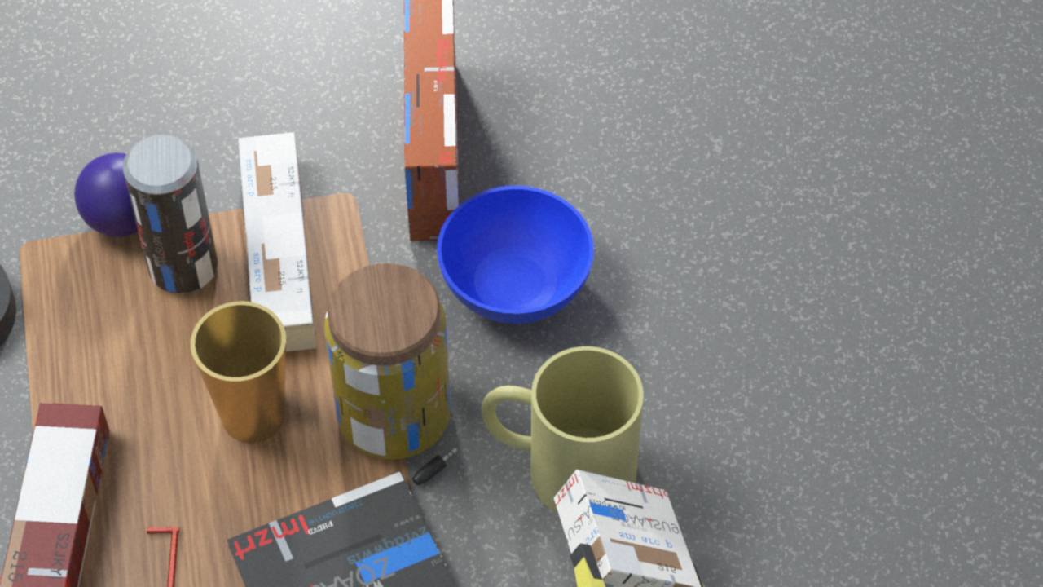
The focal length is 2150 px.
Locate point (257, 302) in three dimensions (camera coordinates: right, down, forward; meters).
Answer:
(-0.194, 0.006, 1.582)

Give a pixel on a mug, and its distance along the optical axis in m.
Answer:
(576,408), 1.536 m

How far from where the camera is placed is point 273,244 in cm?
161.1

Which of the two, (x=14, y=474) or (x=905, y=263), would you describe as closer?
(x=14, y=474)

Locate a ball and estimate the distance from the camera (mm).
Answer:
[105, 196], 1610 mm

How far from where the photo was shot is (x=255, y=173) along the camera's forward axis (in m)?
1.649

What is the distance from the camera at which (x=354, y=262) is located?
5.397 feet

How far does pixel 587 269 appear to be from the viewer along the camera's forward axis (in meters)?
1.587

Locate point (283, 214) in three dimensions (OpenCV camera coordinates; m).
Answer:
(-0.180, -0.060, 1.627)

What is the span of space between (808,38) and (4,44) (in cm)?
66.3

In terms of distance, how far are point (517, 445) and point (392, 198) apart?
0.260 meters

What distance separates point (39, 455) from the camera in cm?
150.8

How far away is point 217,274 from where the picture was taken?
1639 mm

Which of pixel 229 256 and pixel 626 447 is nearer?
pixel 626 447

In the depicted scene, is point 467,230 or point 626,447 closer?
point 626,447

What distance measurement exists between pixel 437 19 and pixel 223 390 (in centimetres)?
36.0

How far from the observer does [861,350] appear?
1602 millimetres

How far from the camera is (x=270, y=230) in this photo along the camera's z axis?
1.619m

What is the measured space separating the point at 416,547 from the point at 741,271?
34.1 cm
